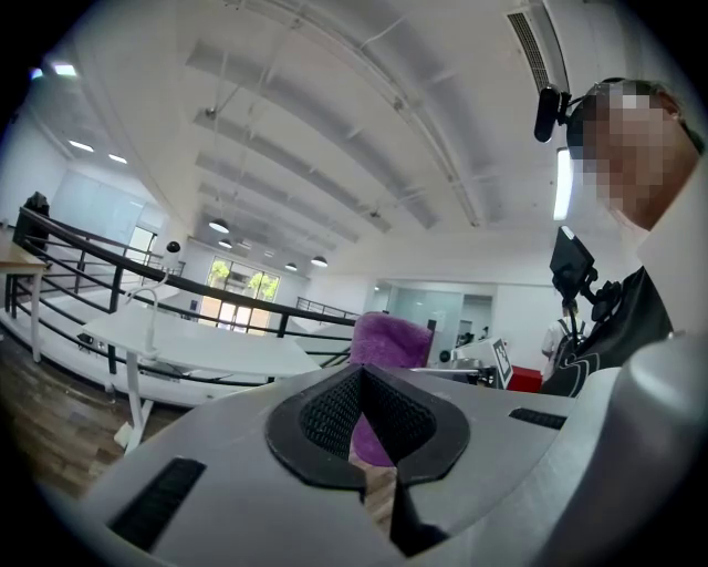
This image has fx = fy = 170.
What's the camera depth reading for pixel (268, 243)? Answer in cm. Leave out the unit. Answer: 704
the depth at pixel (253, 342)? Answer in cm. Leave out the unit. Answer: 104
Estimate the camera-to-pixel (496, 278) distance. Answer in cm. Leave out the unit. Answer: 292
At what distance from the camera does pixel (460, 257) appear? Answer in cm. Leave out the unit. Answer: 362
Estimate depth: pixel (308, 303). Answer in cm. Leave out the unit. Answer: 806
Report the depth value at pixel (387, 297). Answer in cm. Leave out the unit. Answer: 682
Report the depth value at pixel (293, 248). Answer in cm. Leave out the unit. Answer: 778
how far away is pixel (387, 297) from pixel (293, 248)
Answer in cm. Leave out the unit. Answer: 503
